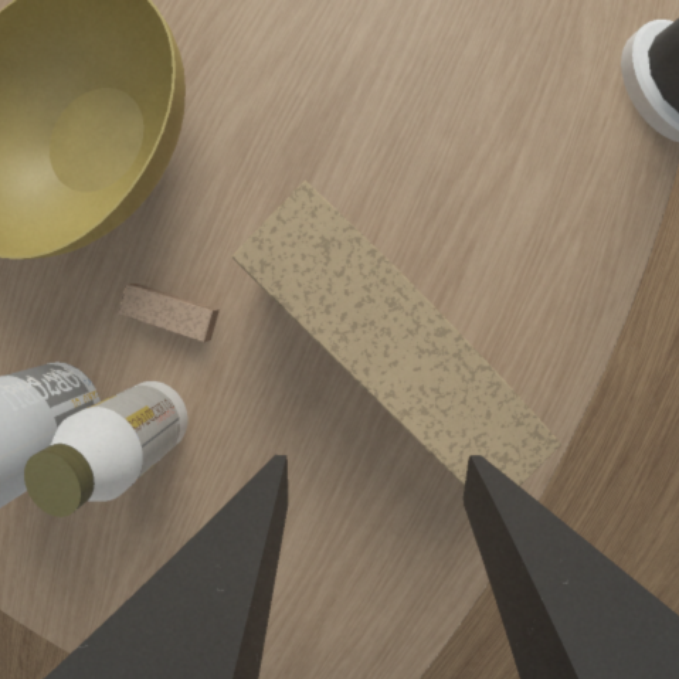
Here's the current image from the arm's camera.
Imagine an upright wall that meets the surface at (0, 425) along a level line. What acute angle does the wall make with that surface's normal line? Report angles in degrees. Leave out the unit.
90
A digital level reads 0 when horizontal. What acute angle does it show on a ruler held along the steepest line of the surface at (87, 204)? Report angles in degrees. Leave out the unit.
34
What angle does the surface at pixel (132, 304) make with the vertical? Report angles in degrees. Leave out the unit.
90
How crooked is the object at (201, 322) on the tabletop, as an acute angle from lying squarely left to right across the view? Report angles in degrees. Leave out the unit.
17
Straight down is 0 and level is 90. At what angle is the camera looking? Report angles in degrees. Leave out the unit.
6
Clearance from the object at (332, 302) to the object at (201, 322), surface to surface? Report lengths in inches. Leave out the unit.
1.5
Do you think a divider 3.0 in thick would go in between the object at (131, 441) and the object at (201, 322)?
Nope.
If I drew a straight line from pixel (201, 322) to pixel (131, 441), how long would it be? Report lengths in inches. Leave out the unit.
3.4
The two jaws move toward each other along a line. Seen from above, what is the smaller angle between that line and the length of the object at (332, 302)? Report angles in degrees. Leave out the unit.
44
